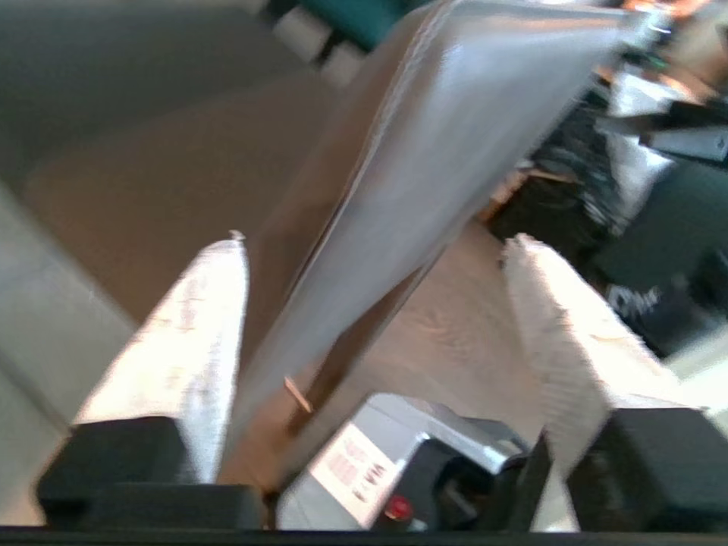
[INFO] the point at (389, 516) distance from viewpoint: 64.3 centimeters
[INFO] the point at (61, 149) camera range: 36.4 centimeters
[INFO] d(the point at (194, 203), the point at (80, 146)): 9.6 centimeters
[INFO] the point at (377, 180) depth estimate: 18.4 centimeters
